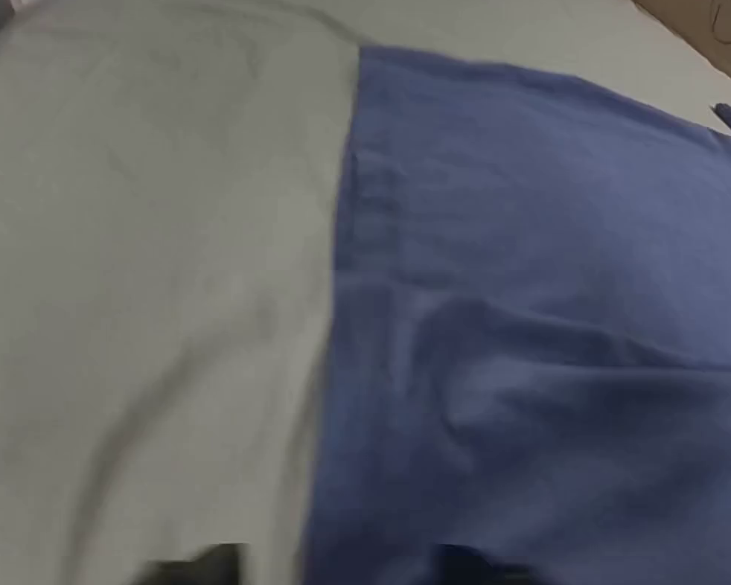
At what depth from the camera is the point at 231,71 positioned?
0.293m

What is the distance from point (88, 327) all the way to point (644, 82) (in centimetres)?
52.6

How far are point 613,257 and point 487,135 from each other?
0.107 meters

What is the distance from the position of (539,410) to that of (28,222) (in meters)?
0.289

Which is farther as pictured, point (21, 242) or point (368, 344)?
point (21, 242)

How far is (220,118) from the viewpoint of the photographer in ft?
0.827

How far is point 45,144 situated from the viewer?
250 mm

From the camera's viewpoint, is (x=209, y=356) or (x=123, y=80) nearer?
(x=209, y=356)

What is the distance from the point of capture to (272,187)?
213 mm

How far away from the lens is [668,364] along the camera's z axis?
167mm

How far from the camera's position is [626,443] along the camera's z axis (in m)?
0.149

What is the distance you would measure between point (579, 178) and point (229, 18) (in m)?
0.364

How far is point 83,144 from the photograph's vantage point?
245 mm

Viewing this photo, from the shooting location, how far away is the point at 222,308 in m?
0.170

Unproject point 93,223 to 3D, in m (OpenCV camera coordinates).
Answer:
(-0.146, -0.043, 0.199)

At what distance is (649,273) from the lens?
0.644ft

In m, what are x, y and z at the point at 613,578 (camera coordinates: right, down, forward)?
(0.100, 0.105, 0.120)

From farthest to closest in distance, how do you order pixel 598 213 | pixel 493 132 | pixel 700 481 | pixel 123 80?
pixel 123 80, pixel 493 132, pixel 598 213, pixel 700 481

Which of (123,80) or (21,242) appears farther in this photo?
(123,80)

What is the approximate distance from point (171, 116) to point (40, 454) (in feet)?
0.739

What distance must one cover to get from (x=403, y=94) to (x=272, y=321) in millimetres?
191

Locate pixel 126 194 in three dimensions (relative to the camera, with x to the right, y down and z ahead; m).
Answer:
(-0.132, -0.060, 0.211)

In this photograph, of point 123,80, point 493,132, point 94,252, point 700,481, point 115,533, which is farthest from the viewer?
point 123,80
